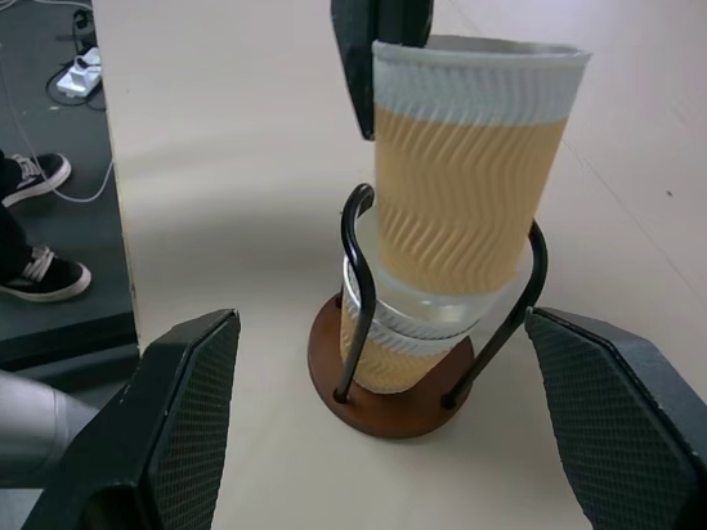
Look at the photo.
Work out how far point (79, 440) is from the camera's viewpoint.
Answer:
about 6.1 cm
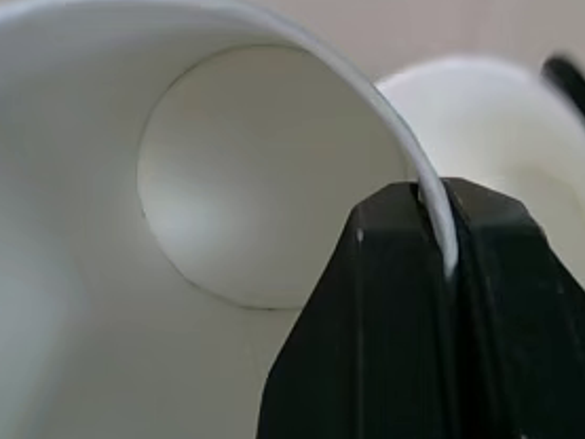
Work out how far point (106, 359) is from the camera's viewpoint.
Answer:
about 13.8 cm
